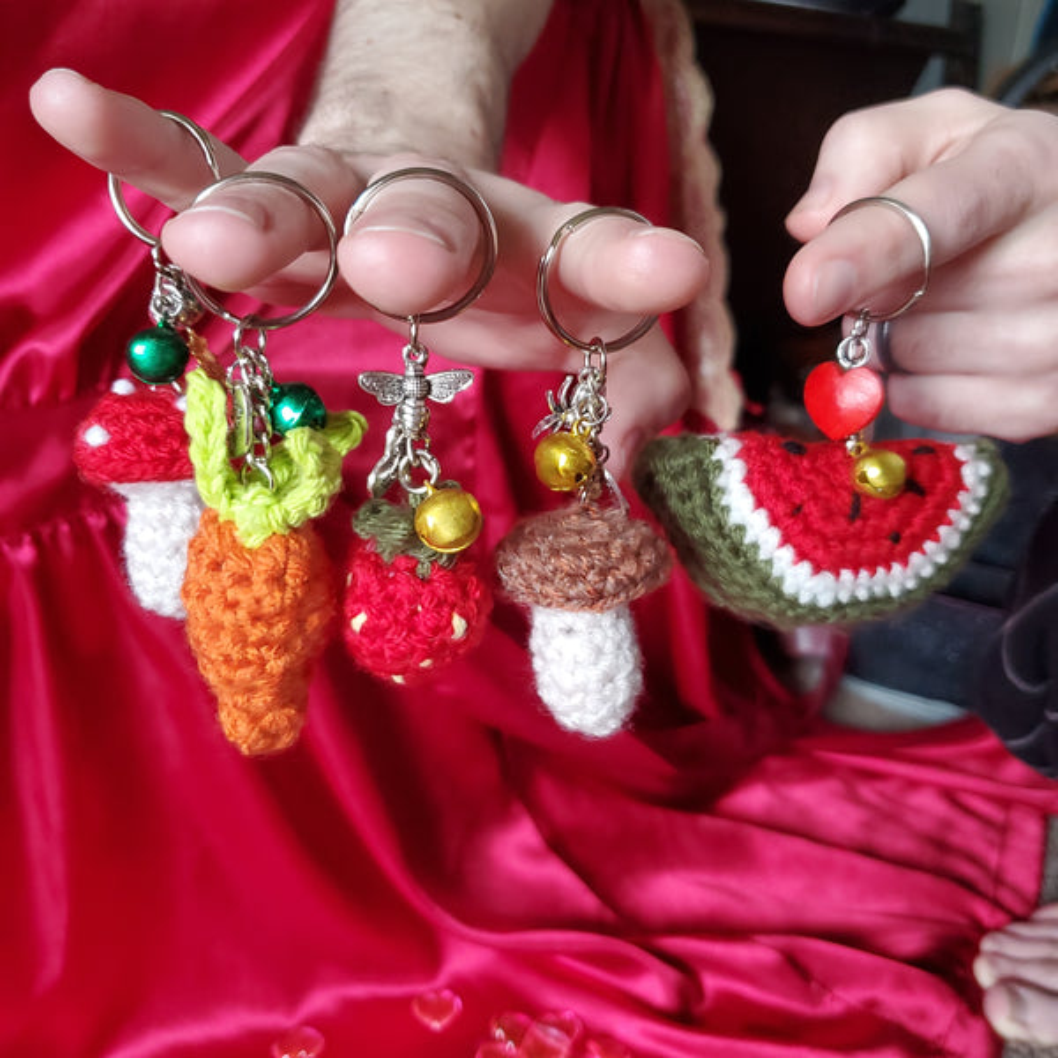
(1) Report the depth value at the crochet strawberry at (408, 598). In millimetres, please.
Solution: 190 mm
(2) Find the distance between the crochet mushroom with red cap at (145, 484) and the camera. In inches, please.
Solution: 8.1 in
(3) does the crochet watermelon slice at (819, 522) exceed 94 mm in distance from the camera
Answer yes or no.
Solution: yes
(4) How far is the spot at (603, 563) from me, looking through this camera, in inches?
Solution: 7.5 in
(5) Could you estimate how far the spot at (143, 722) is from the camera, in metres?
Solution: 0.268 m
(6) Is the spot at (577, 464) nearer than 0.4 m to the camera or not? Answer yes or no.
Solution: yes
